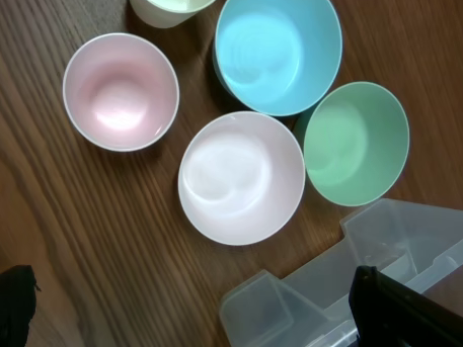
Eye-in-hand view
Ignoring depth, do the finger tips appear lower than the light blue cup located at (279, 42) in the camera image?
Yes
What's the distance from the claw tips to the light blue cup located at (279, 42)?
Roughly 11.4 in
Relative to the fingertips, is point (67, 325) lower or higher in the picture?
Lower
